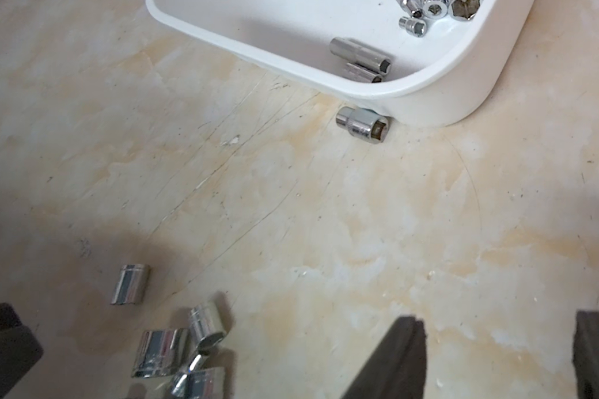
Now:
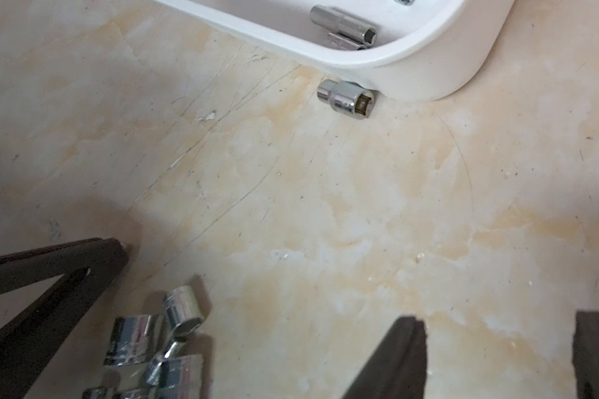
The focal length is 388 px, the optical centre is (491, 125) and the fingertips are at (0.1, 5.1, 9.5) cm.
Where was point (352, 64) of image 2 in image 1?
[371, 95]
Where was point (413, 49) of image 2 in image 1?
[428, 81]
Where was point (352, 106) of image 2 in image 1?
[368, 132]
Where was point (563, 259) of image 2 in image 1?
[566, 276]
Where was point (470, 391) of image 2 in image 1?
out of view
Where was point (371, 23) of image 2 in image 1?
[386, 54]
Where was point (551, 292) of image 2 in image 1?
[555, 308]
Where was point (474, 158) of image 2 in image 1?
[482, 180]
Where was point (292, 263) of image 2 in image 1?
[310, 280]
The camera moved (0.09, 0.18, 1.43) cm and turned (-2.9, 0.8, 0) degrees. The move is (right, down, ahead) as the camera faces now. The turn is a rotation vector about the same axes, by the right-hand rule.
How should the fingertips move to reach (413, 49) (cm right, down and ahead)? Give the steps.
In image 1: (428, 81)
Lens distortion: small, but non-square pixels can throw off triangulation
Estimated depth ≈ 15.1 cm
Right of the camera ≈ -3.0 cm
Down from the camera ≈ -2.8 cm
Offset = (right, down, depth) − fingertips = (-3.0, -2.8, 15.1) − (0.1, 5.1, 9.5) = (-3.1, -7.9, 5.6) cm
Between the fingers? no
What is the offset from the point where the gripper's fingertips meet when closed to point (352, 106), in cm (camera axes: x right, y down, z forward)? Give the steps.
In image 1: (368, 132)
Lens distortion: small
With the camera's turn undone = (368, 132) rotated by (2.9, -0.8, 0) degrees = (362, 112)
Disparity in x = 362 − 352 = 10 px
Pixels from centre = 362 − 491 = -129 px
Depth = (focal length × move right − pixels from centre × move ahead) / disparity = (388 × 0.09 − (-129) × 1.43) / 10 = (34.92 − (-184.47)) / 10 = 219.39 / 10 = 21.9 cm
Right of the camera = (x − centre x) × depth / focal length = (352 − 491) × 21.9 / 388 = -7.8 cm
Down from the camera = (y − centre y) × depth / focal length = (106 − 125) × 21.9 / 388 = -1.1 cm
Offset = (right, down, depth) − fingertips = (-7.8, -1.1, 21.9) − (0.1, 5.1, 9.5) = (-7.9, -6.2, 12.4) cm
Between the fingers? no
